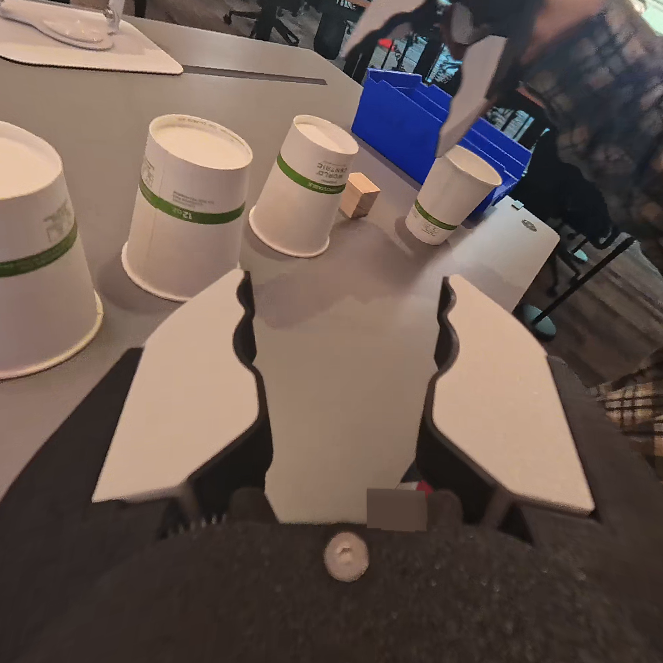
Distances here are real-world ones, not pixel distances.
d(pixel (249, 156), pixel (174, 472)): 23 cm
nearer of pixel (271, 655) and pixel (169, 457): Pixel (271, 655)
pixel (174, 472) depth estimate: 7 cm
